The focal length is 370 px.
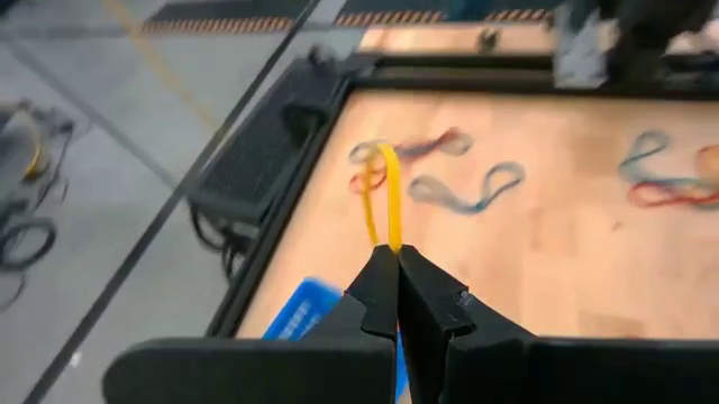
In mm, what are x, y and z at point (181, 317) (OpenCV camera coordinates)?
(-667, 411, 1333)

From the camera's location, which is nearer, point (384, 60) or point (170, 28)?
point (384, 60)

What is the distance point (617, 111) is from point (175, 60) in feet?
9.39

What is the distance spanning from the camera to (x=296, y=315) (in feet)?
1.01

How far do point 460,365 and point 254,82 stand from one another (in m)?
2.38

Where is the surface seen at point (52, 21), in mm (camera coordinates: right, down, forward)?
(-3047, -1806, 3541)

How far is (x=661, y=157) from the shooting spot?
38.2cm

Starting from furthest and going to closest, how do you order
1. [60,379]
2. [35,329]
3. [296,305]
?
[35,329]
[60,379]
[296,305]

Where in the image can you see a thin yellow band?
(384, 194)

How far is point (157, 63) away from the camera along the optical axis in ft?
8.53

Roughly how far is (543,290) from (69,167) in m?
2.52

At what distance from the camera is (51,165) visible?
2.09 metres

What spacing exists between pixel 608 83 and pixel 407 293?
1.598 ft

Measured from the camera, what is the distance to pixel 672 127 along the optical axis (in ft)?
1.32

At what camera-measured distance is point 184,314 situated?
133.3 cm

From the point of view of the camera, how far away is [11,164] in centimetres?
215.7

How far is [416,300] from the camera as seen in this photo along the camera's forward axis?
0.254 ft

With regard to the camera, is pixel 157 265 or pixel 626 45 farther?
pixel 157 265
